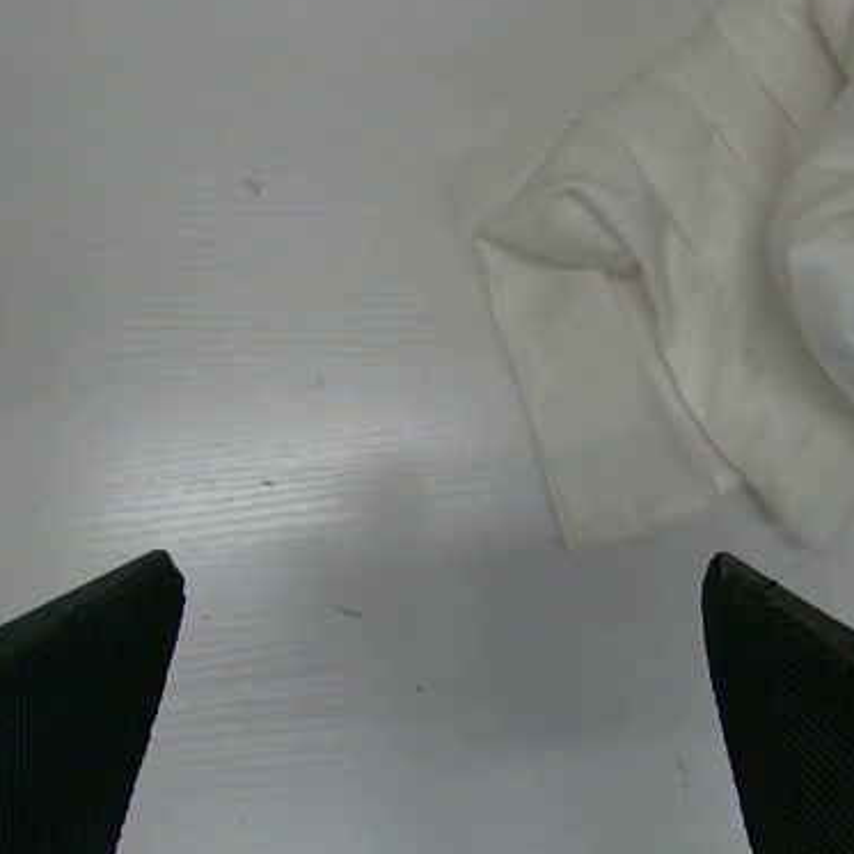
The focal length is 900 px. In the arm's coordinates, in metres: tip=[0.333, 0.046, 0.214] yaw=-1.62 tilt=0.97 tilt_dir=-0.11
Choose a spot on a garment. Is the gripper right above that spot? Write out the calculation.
Garment: at (733, 273)
Going straight down, the gripper lands at: (409, 553)
Error right in the picture ~ 0.131 m
Error up in the picture ~ 0.115 m
Picture right, in the arm's axes = (cos(yaw), sin(yaw)) = (cos(-1.62), sin(-1.62)) = (-0.049, -0.999)
Picture up, in the arm's axes = (-sin(yaw), cos(yaw)) = (0.999, -0.049)
Move = error right * picture right + error up * picture up = 0.131 * (-0.049, -0.999) + 0.115 * (0.999, -0.049) = (0.108, -0.137) m
New position = tip + move = (0.333, 0.046) + (0.108, -0.137) = (0.441, -0.091) m
Distance to move = sqrt(0.108**2 + (-0.137)**2) = 0.174 m
Lined up (within 0.02 m)? 0.174 >= 0.02, so no
